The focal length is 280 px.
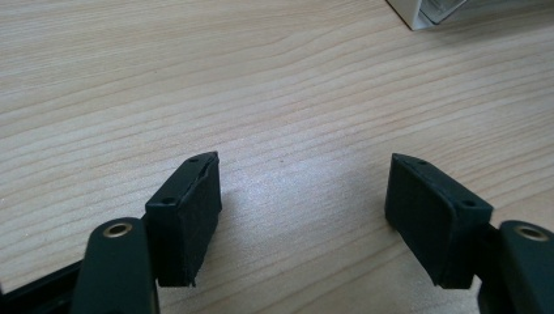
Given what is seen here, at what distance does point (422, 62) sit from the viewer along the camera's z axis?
0.15m

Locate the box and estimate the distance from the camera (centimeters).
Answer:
(423, 12), 15.8 centimeters

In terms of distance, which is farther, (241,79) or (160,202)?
(241,79)

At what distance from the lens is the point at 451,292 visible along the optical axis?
0.308ft

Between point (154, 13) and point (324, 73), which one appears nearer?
point (324, 73)

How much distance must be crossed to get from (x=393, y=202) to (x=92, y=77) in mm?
149

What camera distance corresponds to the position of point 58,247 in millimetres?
101

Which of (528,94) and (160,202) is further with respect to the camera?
(528,94)

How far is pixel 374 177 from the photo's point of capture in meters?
0.12

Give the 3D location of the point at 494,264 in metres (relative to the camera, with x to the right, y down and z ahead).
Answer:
(0.044, 0.022, 0.056)

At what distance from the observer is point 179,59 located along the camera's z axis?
0.485ft

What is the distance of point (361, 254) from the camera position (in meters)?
0.10

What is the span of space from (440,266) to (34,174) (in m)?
0.15

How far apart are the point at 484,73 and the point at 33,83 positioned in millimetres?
227

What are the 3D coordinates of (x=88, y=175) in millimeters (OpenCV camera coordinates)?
(-77, 8, 115)

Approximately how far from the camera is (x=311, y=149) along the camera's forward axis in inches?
4.81

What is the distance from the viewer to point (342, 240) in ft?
0.34

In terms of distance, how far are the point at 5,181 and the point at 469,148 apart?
0.636 ft
